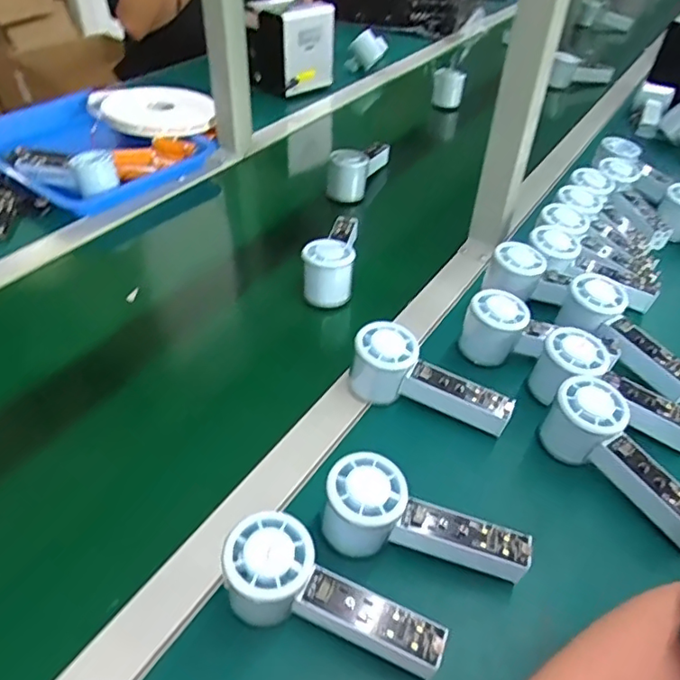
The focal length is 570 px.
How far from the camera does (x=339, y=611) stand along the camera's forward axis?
1.210 ft

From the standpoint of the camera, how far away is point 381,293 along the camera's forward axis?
113.9 centimetres

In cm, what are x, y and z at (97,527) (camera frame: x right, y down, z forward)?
(-49.3, 38.1, 116.6)

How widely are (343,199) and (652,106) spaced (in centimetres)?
75.7

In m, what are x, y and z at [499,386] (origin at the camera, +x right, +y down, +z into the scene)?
(0.170, 0.050, 0.613)

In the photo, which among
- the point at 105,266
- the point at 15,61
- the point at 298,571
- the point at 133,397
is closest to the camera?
the point at 298,571

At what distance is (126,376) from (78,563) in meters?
0.38

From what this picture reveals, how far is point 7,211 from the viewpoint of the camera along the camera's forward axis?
2.458ft

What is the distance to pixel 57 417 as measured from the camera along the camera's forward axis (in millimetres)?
1130

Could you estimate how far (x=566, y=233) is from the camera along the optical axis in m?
0.69

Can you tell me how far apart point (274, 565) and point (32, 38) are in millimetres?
2530

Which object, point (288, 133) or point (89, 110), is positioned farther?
point (288, 133)

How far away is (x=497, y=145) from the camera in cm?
71.1

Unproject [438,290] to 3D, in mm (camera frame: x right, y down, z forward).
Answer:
(122, -61, 706)

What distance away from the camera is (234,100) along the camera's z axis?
0.86 m

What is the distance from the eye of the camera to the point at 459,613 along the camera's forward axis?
16.22 inches

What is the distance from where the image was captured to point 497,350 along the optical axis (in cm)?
56.4

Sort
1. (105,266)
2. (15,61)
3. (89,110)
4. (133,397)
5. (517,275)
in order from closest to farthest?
(517,275), (89,110), (105,266), (133,397), (15,61)

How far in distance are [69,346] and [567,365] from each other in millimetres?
934

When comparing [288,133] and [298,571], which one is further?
[288,133]

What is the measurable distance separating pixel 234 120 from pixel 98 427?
26.38 inches

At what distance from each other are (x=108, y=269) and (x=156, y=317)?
0.13 m

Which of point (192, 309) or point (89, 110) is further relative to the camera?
point (192, 309)
